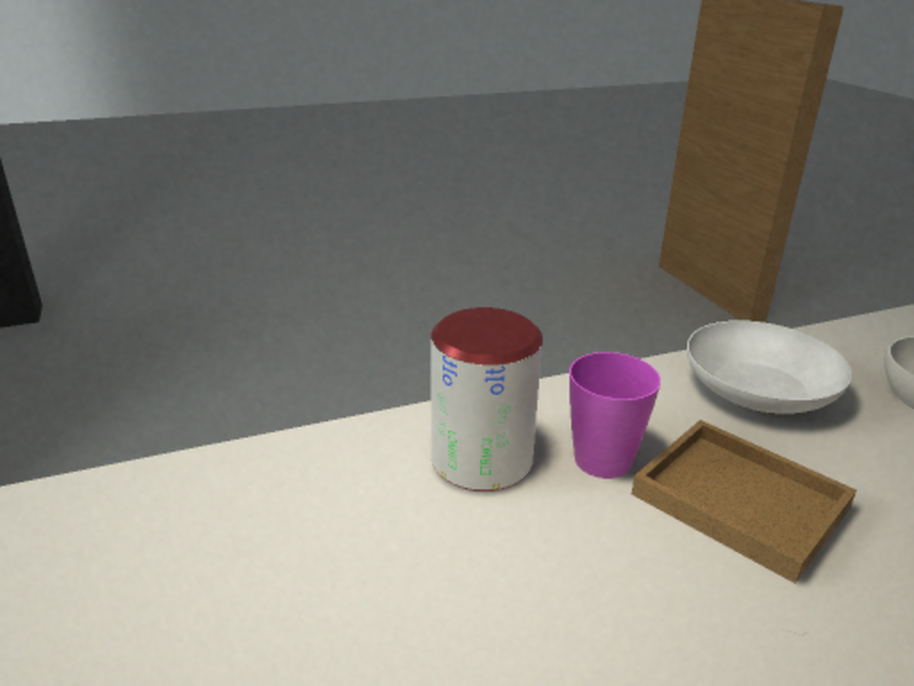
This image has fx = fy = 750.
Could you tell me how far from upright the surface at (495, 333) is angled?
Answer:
approximately 90 deg
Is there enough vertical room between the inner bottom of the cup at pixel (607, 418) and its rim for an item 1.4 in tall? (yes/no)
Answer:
yes
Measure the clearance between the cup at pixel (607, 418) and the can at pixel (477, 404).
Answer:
approximately 0.8 in
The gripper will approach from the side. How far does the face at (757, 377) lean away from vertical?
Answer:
approximately 90 deg
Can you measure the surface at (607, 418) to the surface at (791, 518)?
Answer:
approximately 5.4 in
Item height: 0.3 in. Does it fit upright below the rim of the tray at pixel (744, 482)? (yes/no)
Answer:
yes
